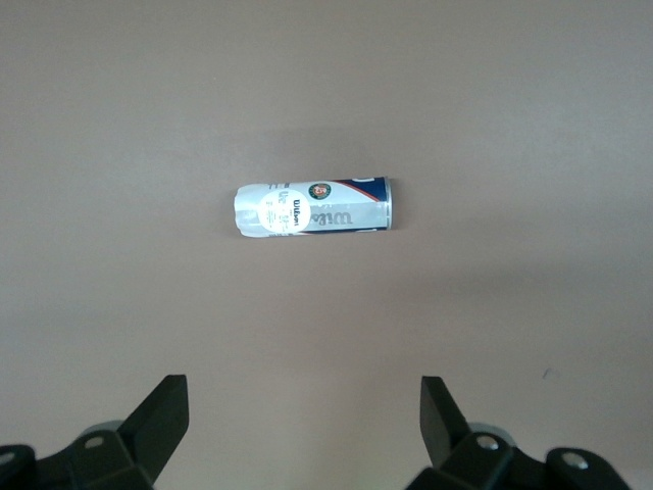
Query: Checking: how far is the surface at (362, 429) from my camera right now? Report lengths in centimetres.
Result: The surface at (362, 429) sits about 64.6 cm away.
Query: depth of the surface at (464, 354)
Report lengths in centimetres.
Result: The surface at (464, 354) sits about 62.2 cm away.
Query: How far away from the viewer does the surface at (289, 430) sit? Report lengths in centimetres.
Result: Looks like 65.0 cm.
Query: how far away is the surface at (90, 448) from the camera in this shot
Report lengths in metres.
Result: 0.101 m.
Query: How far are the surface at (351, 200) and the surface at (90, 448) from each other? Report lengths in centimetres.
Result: Estimated: 44.5 cm.
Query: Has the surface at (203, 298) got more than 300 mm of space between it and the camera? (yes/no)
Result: Yes.
